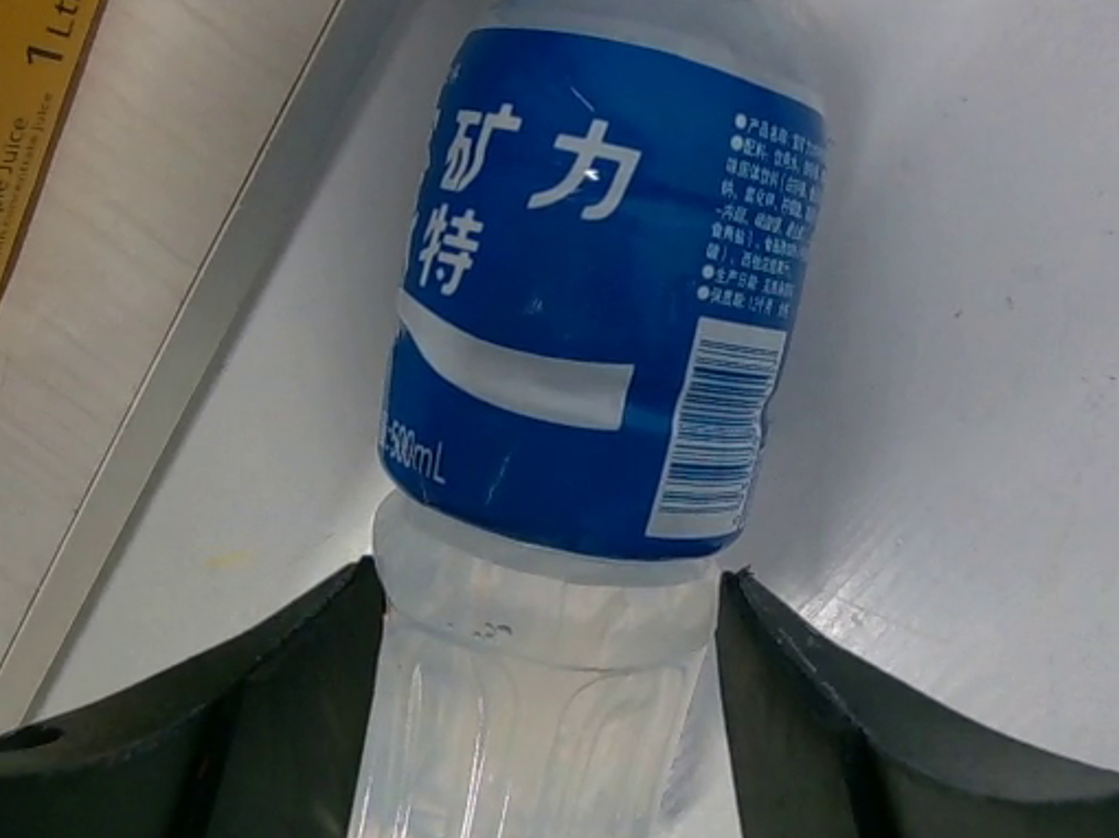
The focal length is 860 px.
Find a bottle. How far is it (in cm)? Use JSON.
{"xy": [613, 229], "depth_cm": 11.0}
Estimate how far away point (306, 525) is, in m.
0.195
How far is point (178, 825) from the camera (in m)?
0.075
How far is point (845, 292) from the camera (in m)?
0.166
